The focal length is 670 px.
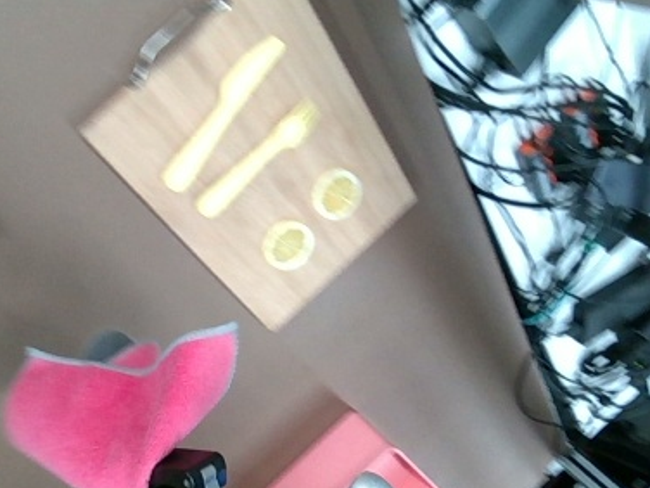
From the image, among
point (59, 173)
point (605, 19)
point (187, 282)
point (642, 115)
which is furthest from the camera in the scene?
point (642, 115)

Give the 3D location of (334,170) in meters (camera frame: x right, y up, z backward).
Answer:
(0.009, 0.081, -0.772)

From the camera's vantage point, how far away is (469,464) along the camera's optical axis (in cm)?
125.1

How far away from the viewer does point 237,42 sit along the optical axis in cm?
64.5

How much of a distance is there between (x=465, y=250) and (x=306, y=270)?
26.4 centimetres

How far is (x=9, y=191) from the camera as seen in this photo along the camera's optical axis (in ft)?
1.937

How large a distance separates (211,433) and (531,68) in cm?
59.7

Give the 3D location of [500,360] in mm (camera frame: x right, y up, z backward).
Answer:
(295, -199, -1145)

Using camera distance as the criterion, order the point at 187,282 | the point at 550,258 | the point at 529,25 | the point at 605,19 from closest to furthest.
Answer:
1. the point at 187,282
2. the point at 529,25
3. the point at 605,19
4. the point at 550,258

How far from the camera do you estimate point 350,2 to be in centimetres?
69.6

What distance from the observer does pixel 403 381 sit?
3.370 feet

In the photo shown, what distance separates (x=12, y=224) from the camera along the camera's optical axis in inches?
23.74

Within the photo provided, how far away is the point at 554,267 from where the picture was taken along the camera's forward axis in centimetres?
110.4

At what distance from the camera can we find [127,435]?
448 millimetres

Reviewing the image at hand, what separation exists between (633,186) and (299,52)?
596mm

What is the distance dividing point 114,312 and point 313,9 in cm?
36.9

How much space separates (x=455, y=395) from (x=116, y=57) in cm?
78.2

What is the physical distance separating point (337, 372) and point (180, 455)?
1.696 ft

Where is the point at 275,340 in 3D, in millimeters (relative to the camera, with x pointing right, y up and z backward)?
(-64, -123, -846)

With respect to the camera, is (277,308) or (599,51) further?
(599,51)

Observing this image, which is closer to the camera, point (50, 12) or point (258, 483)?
point (50, 12)

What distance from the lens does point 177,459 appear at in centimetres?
43.0

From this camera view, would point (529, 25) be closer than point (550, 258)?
Yes
